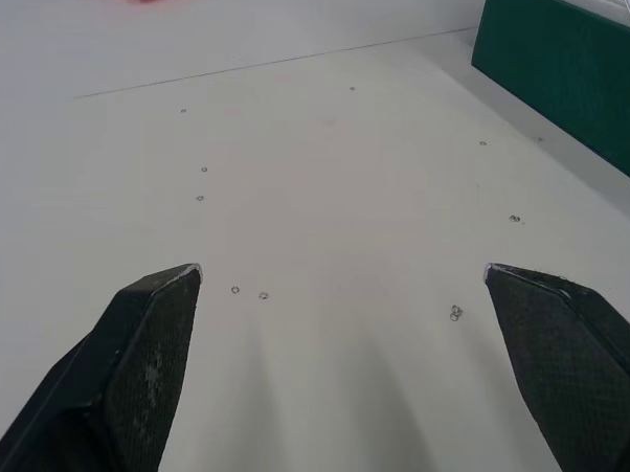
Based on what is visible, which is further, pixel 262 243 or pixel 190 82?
pixel 190 82

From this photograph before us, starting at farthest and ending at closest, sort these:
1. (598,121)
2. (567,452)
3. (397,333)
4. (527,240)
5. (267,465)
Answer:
(598,121) → (527,240) → (397,333) → (267,465) → (567,452)

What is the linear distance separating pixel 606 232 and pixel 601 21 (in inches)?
4.14

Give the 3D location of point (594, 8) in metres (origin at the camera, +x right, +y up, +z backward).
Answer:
(0.139, 0.112, -0.204)

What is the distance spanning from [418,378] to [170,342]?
8.6 centimetres

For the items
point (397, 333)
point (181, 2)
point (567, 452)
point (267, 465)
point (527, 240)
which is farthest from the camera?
point (181, 2)

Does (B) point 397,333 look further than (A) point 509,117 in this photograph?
No

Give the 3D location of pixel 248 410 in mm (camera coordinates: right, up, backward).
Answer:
(-21, -54, -127)

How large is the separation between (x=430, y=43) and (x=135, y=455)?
34.4cm

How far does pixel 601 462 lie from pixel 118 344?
7.7cm

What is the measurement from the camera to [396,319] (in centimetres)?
14.9

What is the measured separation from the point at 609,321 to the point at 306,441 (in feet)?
0.286

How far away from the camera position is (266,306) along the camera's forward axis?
15.5 centimetres

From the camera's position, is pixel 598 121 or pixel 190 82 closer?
pixel 598 121

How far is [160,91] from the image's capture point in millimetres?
287

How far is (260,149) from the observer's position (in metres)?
0.231

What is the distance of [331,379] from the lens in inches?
5.29

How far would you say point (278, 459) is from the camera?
0.117 m

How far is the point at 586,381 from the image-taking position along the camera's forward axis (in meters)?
0.066

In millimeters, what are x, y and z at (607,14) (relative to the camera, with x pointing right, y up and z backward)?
(141, 107, -198)

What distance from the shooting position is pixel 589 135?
21.9 centimetres

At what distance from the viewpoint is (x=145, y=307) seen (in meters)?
0.071

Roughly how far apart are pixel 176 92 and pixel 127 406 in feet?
0.871
